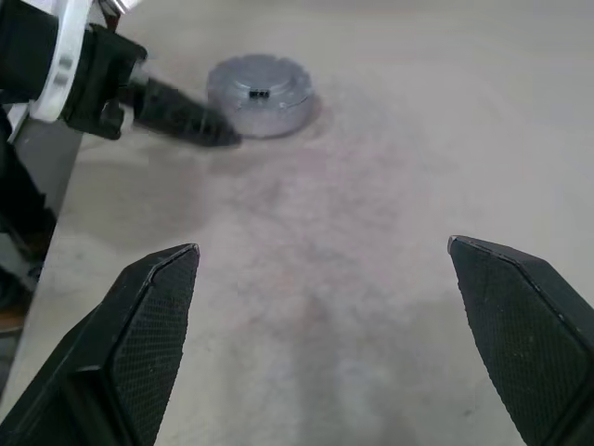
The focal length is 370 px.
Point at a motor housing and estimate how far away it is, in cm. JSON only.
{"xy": [262, 115], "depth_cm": 30.2}
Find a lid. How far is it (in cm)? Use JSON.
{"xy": [258, 78], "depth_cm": 31.3}
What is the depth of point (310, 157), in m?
0.295
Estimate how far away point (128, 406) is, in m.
0.061
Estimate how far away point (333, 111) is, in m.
0.339
